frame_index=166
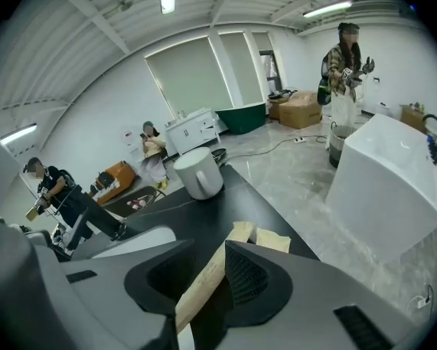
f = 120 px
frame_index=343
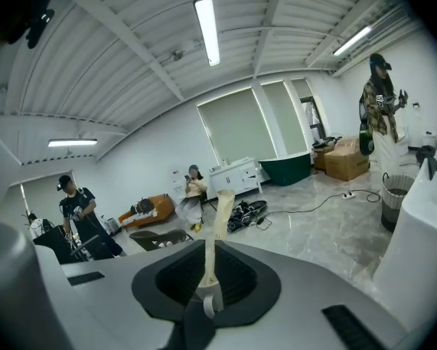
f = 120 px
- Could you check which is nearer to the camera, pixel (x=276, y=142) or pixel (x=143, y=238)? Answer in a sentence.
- Pixel (x=143, y=238) sits closer.
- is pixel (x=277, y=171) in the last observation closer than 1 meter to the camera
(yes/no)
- No.
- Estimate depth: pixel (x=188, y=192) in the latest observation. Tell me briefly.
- Approximately 2.19 meters.
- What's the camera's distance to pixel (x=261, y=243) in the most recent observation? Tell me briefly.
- Approximately 1.13 meters.
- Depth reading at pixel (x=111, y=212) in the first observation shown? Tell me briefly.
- Depth: 0.80 meters.
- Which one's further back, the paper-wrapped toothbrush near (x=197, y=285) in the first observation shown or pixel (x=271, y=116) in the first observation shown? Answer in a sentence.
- My answer is pixel (x=271, y=116) in the first observation shown.
